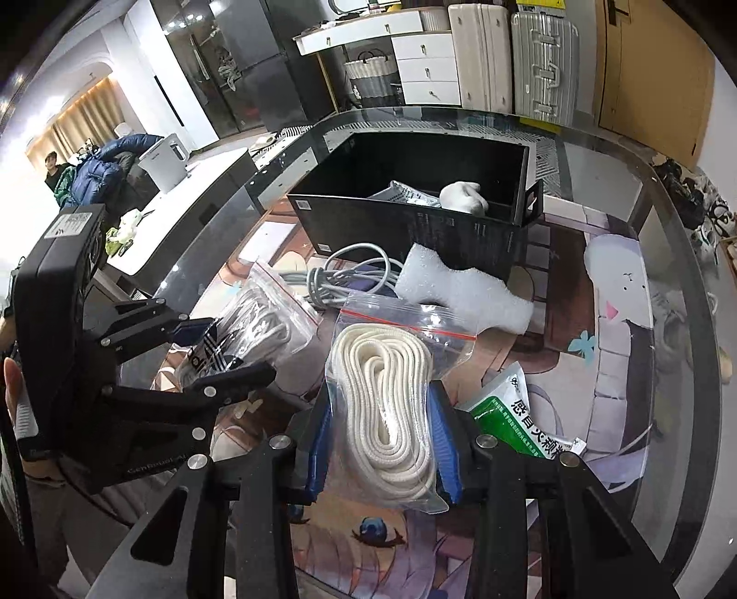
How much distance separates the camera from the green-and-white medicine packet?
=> roughly 14.3 centimetres
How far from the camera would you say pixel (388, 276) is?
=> roughly 20.1 centimetres
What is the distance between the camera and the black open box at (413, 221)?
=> roughly 17.4 centimetres
